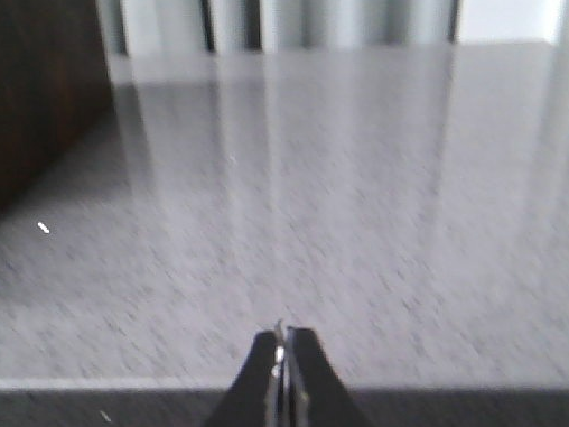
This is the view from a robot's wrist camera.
**Question:** If I'm looking through this camera, how far away is the point at x=45, y=370? Reply in plain English.
**Answer:** Judging by eye, the point at x=45, y=370 is 22.0 cm from the camera.

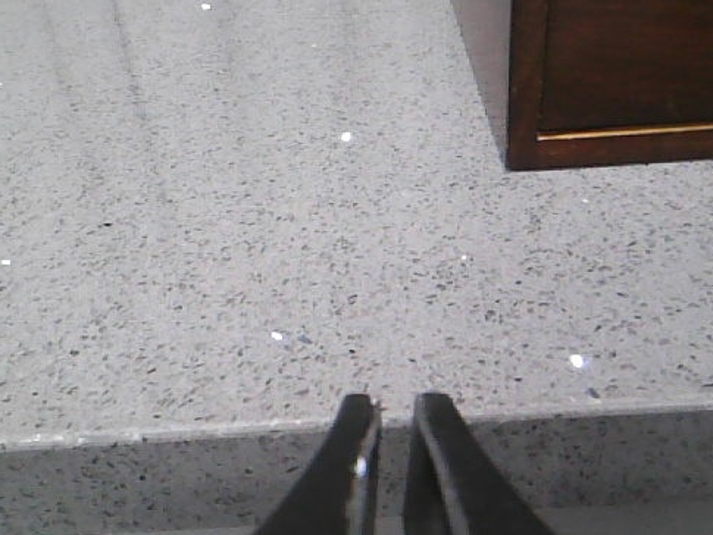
**Question:** If I'm looking through this camera, how far away is the point at x=263, y=265? Reply in plain English.
**Answer:** Judging by eye, the point at x=263, y=265 is 23.9 cm from the camera.

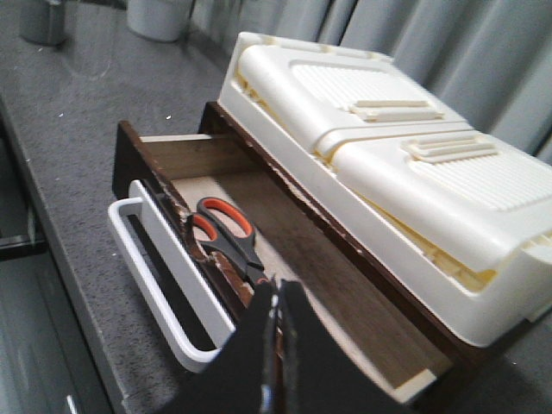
**Question:** If I'm looking through this camera, how far away is the point at x=182, y=74? Reply in plain English.
**Answer:** Judging by eye, the point at x=182, y=74 is 102.4 cm from the camera.

